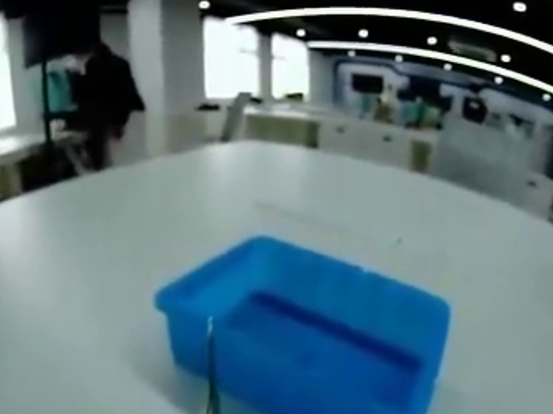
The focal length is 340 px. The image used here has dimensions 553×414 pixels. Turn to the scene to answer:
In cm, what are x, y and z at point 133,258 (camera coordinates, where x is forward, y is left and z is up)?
(34.9, 15.9, -5.5)

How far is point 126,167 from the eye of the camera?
0.775 m

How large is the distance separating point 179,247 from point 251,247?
0.137 metres

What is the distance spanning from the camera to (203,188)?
612 millimetres

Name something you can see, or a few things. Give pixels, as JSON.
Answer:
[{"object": "metal tweezers", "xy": [211, 373]}]

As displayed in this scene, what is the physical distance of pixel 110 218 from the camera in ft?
1.505

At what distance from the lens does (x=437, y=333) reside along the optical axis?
0.668 ft

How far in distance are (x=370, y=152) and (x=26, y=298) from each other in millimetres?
2631

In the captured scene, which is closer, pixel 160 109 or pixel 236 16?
pixel 160 109

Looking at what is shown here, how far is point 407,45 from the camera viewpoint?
506.0cm

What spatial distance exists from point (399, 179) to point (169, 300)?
747 mm

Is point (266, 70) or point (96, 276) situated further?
point (266, 70)

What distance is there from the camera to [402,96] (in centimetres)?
496.3

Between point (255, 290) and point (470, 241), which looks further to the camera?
point (470, 241)

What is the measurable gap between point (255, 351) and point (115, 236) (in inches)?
12.22

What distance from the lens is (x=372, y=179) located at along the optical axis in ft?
2.564

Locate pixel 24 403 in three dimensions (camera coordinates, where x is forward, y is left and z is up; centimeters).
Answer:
(14.7, 16.2, -12.4)

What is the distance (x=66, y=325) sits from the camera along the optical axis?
23.0 cm
